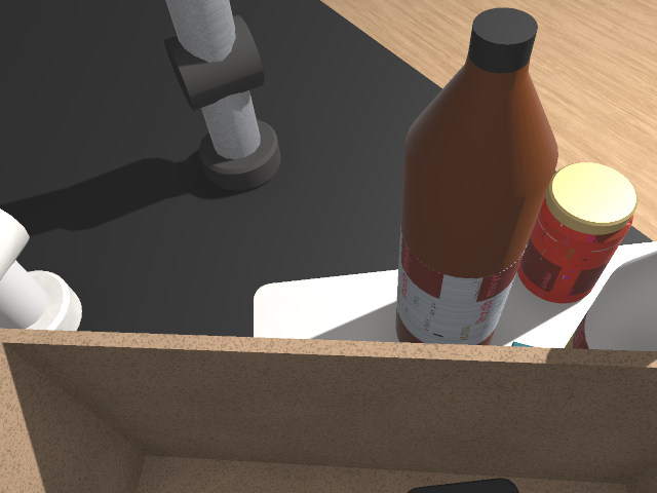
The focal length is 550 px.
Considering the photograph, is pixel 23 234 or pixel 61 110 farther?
pixel 61 110

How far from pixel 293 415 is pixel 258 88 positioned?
0.507 meters

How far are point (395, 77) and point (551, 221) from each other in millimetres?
359

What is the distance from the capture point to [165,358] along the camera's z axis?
0.946 feet

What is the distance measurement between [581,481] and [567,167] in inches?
9.76

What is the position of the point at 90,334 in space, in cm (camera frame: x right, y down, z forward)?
(-12.3, 4.5, 28.6)

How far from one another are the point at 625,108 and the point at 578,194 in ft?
5.143

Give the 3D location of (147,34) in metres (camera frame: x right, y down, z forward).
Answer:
(-0.273, -0.320, 0.831)

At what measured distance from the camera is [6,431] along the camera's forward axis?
29.1cm

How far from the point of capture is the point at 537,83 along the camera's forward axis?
185.5 cm

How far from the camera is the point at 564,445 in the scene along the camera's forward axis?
0.357 m

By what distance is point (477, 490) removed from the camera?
35.3 cm

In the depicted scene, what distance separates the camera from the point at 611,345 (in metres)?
0.309

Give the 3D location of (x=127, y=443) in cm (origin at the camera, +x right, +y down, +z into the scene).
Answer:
(-15.7, 15.4, 43.0)

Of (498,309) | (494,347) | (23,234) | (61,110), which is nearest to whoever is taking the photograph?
(494,347)

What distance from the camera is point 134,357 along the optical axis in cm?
29.0

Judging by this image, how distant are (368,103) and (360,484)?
0.458 metres

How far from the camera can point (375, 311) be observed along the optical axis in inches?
20.82

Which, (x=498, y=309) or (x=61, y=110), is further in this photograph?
(x=61, y=110)

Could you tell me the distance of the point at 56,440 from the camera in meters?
0.337

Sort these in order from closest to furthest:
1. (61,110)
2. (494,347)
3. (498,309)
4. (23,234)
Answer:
(494,347)
(498,309)
(23,234)
(61,110)

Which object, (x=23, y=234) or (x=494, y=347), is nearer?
(x=494, y=347)

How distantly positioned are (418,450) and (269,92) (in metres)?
0.506
